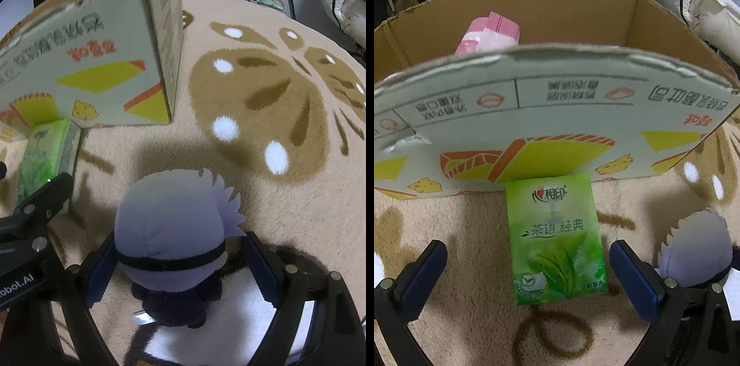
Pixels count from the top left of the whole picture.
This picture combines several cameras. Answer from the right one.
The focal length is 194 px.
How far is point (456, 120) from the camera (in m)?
0.062
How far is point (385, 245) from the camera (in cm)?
12.9
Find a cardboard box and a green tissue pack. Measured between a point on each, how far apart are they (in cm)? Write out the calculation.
Cardboard box: at (518, 119), depth ~ 6.7 cm
Green tissue pack: at (555, 240), depth ~ 10.1 cm
Difference in the image plane ~ 5.6 cm
Depth difference = 10.1 - 6.7 = 3.4 cm
Distance = sqrt(difference in the image plane**2 + depth difference**2) = sqrt(5.6**2 + 3.4**2) = 6.6 cm
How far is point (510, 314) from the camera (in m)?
0.110
